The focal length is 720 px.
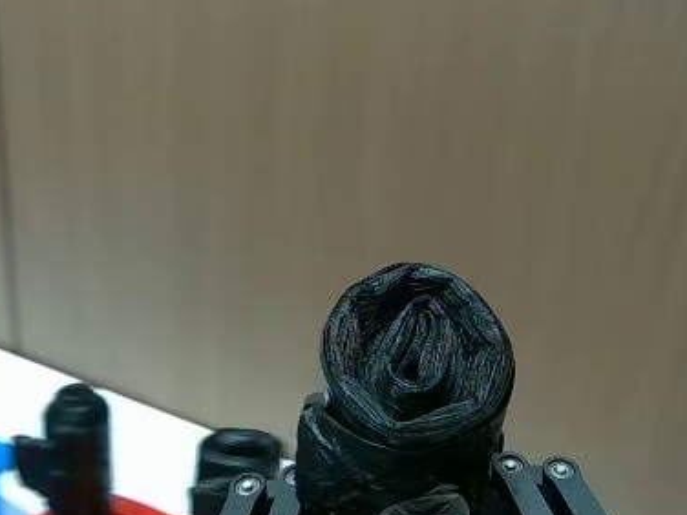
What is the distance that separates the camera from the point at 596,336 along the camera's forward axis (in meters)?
0.466

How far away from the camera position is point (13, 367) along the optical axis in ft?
2.303

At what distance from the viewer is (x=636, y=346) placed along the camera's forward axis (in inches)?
17.98

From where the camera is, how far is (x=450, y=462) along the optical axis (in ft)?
0.420

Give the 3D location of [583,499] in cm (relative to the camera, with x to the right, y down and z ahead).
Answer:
(4.5, 4.5, 13.7)

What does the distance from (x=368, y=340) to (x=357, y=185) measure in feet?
1.219

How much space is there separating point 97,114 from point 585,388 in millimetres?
422

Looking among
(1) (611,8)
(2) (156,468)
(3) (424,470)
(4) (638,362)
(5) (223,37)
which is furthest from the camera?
(2) (156,468)

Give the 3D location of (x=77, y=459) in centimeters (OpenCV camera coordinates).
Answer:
(-14.1, 10.7, 40.2)

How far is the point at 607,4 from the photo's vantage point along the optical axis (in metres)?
0.389

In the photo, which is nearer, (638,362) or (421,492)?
(421,492)

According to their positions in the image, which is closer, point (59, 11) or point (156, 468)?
point (59, 11)

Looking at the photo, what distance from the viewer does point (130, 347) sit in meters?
0.654

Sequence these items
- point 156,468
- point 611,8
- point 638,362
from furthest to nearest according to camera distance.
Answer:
1. point 156,468
2. point 638,362
3. point 611,8

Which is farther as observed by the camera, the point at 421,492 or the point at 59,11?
the point at 59,11

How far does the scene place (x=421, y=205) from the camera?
48.6cm

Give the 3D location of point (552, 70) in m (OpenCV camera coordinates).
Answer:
(0.125, -0.112, 0.415)

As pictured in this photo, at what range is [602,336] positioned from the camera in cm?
46.5

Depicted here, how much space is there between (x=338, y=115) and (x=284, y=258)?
123 millimetres

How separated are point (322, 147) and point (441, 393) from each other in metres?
0.388

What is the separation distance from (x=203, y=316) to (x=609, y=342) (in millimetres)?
320

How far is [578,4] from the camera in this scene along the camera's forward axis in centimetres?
39.6

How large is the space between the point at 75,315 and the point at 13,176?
5.31 inches
